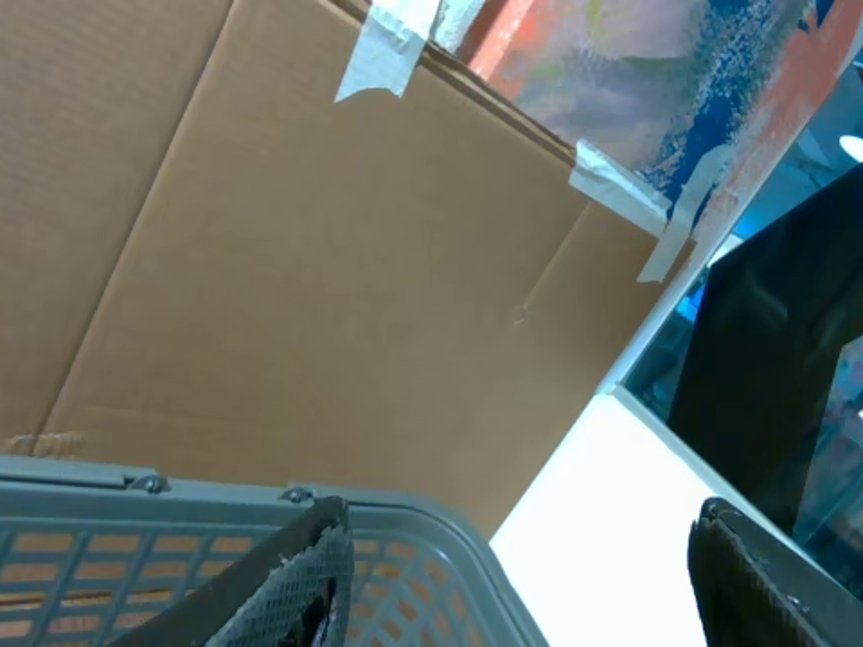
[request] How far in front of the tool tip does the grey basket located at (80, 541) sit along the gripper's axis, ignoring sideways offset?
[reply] 7.4 in along the approach axis.
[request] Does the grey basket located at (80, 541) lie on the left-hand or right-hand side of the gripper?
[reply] Left, judging by the image.
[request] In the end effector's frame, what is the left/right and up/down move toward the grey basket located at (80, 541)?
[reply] The gripper should go 10.5 in to the left and 8.0 in down.
